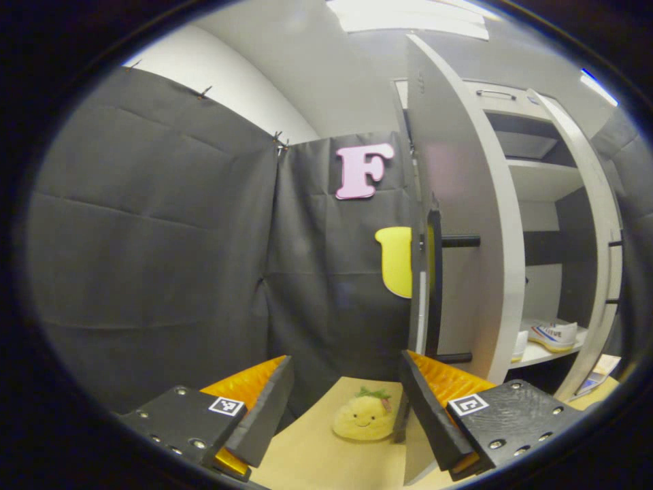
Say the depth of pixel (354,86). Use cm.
I'd say 187.1 cm.

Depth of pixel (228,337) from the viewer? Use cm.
I'd say 79.9 cm.

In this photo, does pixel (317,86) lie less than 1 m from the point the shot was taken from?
No

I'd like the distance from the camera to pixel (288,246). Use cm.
It's roughly 111.7 cm from the lens.

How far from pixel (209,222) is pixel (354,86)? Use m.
Approximately 2.365 m.

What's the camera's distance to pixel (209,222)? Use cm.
Depth: 80.5 cm.

